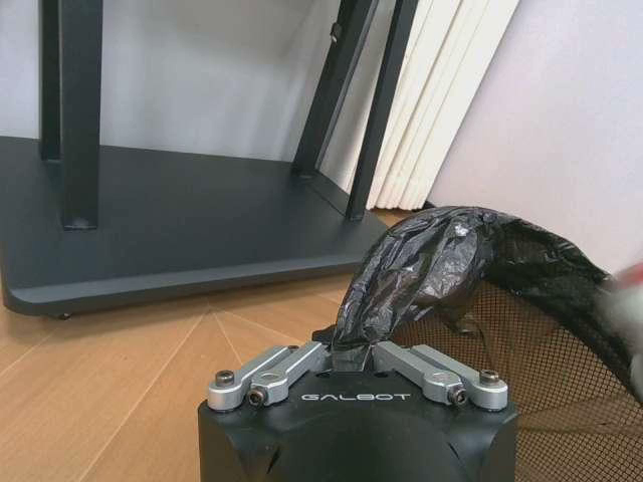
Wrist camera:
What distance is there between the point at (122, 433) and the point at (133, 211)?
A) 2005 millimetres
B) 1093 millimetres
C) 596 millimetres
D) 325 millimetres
D
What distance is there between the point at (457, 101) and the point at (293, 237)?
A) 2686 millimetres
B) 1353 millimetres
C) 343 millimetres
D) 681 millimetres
D
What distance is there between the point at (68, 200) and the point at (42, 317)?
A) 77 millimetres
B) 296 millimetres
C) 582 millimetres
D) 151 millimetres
D
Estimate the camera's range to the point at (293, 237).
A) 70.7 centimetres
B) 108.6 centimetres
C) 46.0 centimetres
A
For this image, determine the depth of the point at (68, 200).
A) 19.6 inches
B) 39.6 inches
A
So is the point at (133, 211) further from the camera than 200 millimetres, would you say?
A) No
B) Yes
B
